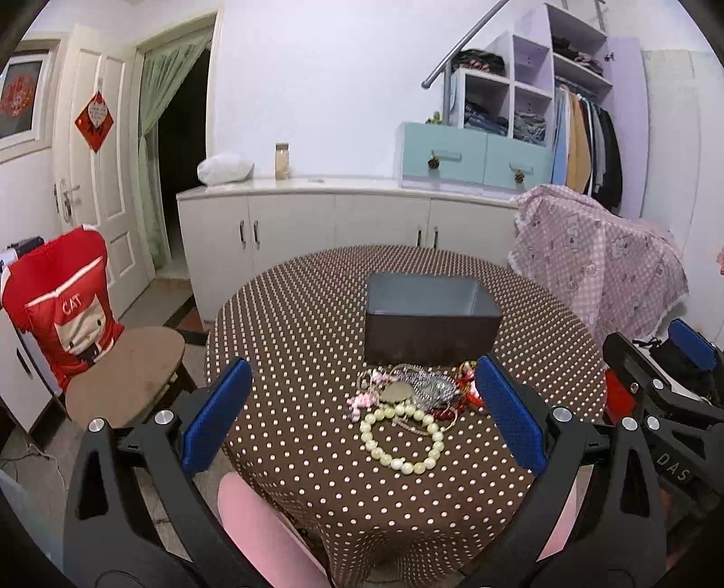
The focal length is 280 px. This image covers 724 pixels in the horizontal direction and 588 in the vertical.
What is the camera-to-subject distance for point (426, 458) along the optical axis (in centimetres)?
18.7

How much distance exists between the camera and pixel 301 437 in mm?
202

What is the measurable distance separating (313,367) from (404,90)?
57.82 inches

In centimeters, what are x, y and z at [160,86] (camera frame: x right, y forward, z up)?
(-150.5, 126.7, 143.3)

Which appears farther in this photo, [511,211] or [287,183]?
[287,183]

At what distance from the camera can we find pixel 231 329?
32.8cm

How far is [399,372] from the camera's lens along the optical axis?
0.894 ft

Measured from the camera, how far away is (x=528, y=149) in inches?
39.77

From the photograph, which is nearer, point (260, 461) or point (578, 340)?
point (260, 461)

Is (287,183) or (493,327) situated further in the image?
(287,183)

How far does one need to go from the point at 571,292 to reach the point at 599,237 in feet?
0.743

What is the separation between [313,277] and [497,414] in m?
0.415

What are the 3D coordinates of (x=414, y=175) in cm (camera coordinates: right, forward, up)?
(21.3, 110.6, 44.0)

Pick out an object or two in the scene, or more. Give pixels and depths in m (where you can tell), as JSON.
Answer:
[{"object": "red cat cover", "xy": [68, 317]}, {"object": "pale bead bracelet", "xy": [401, 439]}, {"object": "open dark grey box", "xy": [430, 312], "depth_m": 0.261}, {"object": "round polka-dot table", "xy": [294, 335], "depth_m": 0.327}]

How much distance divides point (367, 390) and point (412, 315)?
3.31 inches

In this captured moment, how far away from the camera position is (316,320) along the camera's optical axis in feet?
1.181

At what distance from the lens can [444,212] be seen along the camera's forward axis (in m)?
1.074

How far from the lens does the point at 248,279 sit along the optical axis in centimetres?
122.7
